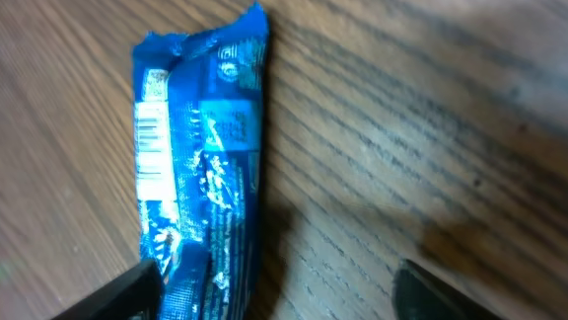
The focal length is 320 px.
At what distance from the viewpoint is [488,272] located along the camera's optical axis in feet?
0.33

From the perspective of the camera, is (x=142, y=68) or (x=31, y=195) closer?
(x=142, y=68)

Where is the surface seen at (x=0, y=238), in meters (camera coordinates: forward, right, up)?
(0.259, -0.237, -0.066)

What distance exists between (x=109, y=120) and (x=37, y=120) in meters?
0.08

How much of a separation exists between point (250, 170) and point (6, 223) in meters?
0.26

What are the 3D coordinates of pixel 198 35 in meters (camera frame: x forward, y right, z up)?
(0.117, -0.031, 0.046)

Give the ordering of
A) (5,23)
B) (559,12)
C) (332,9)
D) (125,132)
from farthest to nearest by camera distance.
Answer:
(5,23), (125,132), (332,9), (559,12)

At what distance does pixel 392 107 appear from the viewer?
0.354 ft

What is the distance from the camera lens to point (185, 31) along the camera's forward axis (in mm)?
144

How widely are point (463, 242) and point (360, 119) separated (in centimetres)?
5.2

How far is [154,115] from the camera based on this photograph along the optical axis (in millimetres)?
112

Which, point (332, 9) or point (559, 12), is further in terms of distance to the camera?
point (332, 9)

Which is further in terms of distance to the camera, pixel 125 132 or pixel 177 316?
pixel 125 132

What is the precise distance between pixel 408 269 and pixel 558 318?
5.0 centimetres

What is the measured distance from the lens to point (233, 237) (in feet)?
0.36

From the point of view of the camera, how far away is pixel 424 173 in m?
0.11

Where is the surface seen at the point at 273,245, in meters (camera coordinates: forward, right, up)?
(0.135, -0.004, -0.036)

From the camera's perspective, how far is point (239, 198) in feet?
0.36

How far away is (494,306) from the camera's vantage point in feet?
0.33

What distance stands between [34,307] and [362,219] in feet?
0.90

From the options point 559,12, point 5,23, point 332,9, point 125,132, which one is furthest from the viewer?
point 5,23

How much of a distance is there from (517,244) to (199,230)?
0.328ft

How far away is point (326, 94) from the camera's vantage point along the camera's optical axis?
11.8cm
